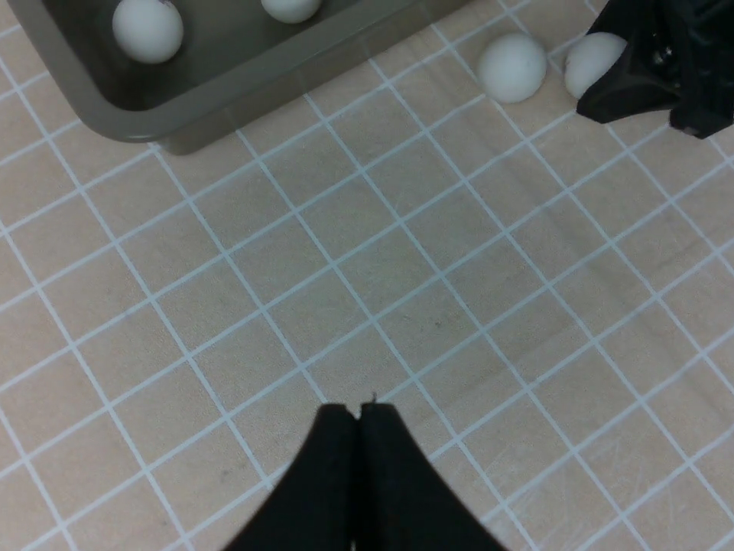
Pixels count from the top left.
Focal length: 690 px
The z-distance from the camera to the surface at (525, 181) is 418 mm.
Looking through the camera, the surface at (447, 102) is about 431 mm away.
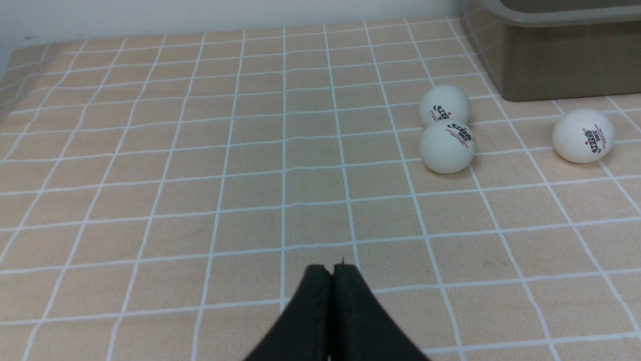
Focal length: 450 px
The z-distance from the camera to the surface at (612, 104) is 392 mm.
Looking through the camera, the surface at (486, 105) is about 403 mm away.
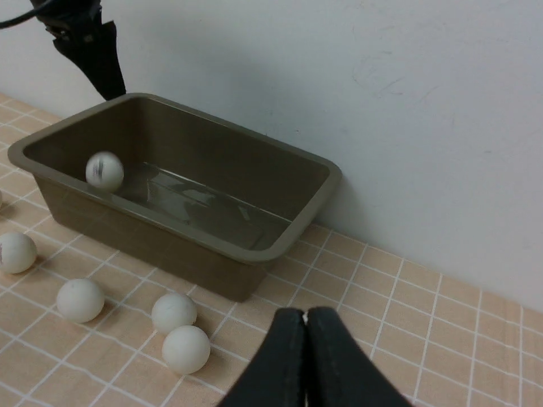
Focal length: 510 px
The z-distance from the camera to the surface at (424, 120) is 552 mm.
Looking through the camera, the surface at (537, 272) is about 575 mm away.
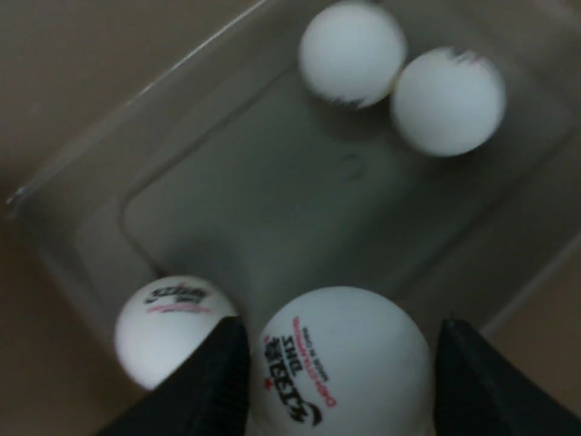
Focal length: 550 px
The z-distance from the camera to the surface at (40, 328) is 207 mm.
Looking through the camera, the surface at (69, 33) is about 204 mm away.
